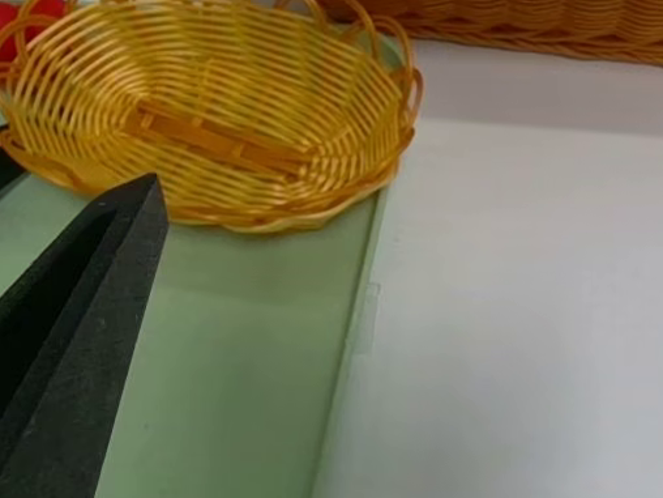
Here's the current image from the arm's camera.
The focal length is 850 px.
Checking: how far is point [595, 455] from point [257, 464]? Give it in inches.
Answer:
4.9in
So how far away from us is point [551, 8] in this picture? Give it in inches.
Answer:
13.7in
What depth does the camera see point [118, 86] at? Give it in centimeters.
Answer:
39.1cm
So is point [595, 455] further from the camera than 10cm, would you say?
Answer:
yes
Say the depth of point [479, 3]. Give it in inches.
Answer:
13.9in
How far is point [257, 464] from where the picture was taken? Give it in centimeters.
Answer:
32.0cm
